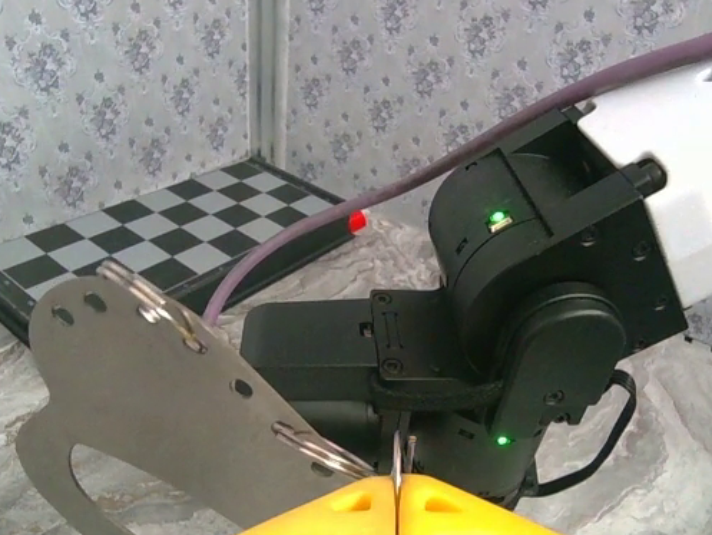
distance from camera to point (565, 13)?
0.609 m
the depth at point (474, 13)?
0.664 m
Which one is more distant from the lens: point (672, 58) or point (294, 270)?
point (294, 270)
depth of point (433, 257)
0.676 m
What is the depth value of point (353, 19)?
0.753 m
